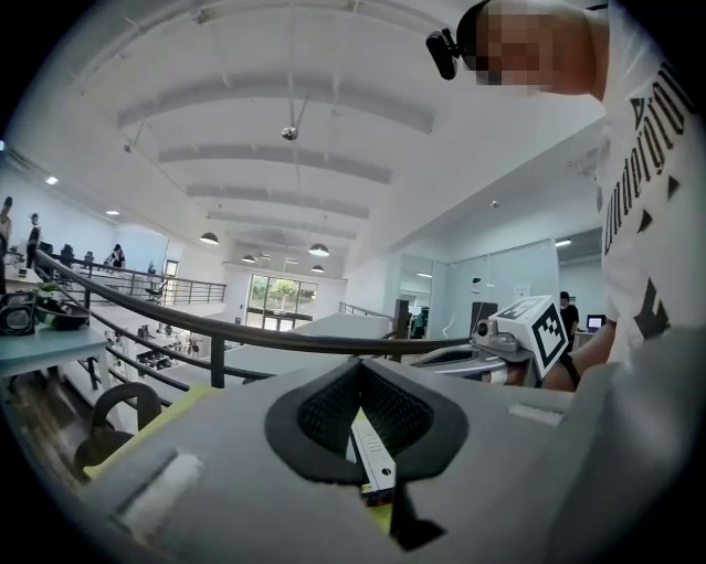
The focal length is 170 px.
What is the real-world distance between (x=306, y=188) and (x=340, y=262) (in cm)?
347.9

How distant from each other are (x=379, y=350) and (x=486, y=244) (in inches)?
138.08

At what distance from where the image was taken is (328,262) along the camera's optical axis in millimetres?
6784

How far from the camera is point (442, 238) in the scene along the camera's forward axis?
13.096ft

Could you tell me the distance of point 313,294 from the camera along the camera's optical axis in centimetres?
678.0

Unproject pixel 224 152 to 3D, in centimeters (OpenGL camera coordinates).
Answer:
(-280.0, 276.0, -248.8)

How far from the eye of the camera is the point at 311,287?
22.330ft

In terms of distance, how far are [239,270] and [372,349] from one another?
7779 mm

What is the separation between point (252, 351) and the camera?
190.5 cm

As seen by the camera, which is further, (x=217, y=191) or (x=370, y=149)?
(x=217, y=191)

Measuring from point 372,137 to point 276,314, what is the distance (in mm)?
6640

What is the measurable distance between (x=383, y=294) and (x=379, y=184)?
98.84 inches

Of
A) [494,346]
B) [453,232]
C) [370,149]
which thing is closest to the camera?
[494,346]

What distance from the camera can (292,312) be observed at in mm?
6547

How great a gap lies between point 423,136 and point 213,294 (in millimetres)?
8609

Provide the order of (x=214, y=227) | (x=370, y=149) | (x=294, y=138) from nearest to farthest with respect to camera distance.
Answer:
(x=294, y=138) → (x=370, y=149) → (x=214, y=227)

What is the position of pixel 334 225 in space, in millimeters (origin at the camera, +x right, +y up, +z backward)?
(-667, 1987, -5636)

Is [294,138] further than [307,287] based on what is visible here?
No

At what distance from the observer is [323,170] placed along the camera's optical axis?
314.4 centimetres

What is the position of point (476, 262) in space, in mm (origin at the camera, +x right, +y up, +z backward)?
(2753, 427, -3157)

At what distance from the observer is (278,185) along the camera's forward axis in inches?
151.07

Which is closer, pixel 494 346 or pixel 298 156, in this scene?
pixel 494 346

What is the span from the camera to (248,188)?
3.898 m
